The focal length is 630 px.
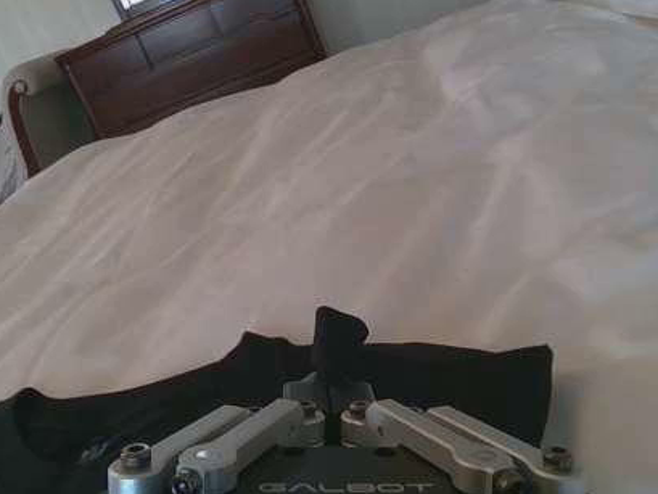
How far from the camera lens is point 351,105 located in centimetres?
87.6

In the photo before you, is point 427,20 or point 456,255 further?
point 427,20

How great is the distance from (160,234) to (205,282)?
0.581 feet

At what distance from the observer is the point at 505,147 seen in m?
0.53

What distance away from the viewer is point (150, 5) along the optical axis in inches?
122.12

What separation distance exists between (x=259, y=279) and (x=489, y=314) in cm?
18.2

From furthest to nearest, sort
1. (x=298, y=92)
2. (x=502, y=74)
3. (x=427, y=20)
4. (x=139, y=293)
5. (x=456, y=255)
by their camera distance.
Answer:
(x=427, y=20) → (x=298, y=92) → (x=502, y=74) → (x=139, y=293) → (x=456, y=255)

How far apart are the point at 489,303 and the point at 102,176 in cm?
90.8

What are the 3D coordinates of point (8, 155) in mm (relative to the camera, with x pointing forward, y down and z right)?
(2874, -431, -1506)

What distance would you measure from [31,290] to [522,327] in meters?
0.52

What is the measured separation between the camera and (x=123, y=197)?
2.779ft

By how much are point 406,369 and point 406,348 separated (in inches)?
1.03

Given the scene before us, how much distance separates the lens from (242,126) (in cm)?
100.9

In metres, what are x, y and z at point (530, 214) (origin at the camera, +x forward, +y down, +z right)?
(0.426, -0.021, 0.133)

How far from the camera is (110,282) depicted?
58.3 cm

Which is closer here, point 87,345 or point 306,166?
point 87,345

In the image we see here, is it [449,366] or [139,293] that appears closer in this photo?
[449,366]

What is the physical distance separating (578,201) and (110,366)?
333 millimetres

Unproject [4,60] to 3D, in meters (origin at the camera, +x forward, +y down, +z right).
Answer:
(3.241, -0.993, -1.727)

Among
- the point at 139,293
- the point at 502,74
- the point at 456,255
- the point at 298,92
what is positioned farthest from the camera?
the point at 298,92

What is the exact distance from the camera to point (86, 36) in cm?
319.7

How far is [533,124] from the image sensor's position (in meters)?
0.54

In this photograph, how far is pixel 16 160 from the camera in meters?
2.78
